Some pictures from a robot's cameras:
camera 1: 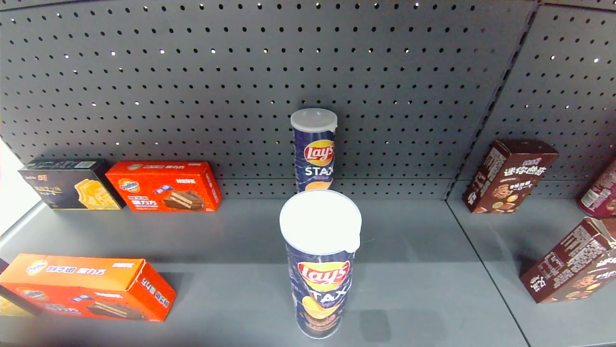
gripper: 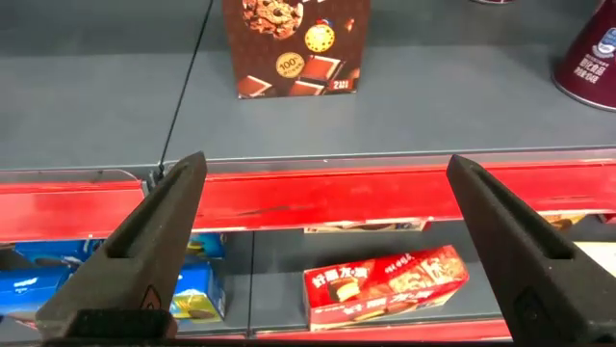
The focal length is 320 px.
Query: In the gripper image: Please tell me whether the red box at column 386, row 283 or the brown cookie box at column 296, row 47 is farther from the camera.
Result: red box
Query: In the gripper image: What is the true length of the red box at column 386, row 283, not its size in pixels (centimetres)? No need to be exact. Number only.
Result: 23
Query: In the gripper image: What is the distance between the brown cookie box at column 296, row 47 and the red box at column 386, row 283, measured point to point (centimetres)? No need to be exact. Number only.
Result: 35
